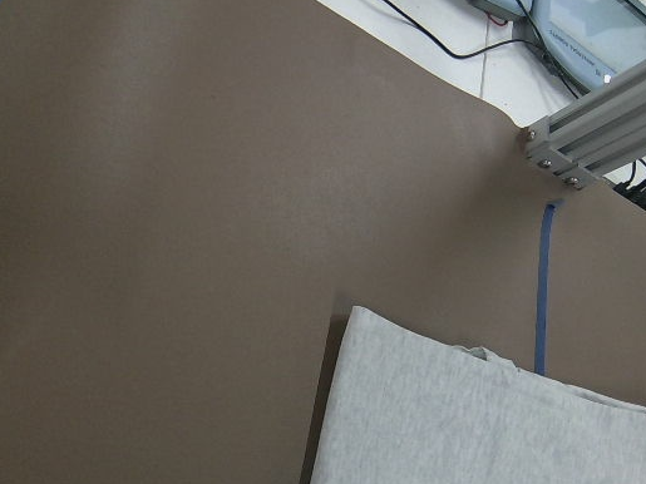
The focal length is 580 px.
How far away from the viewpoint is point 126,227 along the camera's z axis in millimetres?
299

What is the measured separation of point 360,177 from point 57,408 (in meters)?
0.23

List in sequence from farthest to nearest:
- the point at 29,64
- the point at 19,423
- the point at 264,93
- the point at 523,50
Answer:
the point at 523,50
the point at 264,93
the point at 29,64
the point at 19,423

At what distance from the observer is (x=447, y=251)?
40.6 cm

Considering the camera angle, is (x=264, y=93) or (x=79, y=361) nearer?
(x=79, y=361)

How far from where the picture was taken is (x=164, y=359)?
0.29m

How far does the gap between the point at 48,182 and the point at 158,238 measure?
58mm

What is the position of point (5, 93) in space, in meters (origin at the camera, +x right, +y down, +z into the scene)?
(-0.156, -0.073, 0.291)

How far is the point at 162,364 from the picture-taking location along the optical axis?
0.29m

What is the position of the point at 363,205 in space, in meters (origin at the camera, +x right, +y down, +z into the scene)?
(0.026, -0.024, 0.381)

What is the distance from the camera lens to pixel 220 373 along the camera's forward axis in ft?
0.98

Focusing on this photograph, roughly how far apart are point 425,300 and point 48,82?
0.25m

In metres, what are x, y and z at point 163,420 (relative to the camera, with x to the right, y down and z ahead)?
(-0.076, 0.086, 0.278)

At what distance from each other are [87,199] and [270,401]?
139 millimetres

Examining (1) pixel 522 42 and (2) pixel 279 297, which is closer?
(2) pixel 279 297

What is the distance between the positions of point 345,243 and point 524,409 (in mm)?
162

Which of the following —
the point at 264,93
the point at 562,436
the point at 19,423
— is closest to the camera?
the point at 19,423

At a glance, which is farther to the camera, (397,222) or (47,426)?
(397,222)

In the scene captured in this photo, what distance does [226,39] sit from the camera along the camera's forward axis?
36.8 centimetres

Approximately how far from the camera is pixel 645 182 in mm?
639

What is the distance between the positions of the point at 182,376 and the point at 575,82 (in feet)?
2.07

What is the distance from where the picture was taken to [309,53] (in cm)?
40.0

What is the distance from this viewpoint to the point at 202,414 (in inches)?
11.35
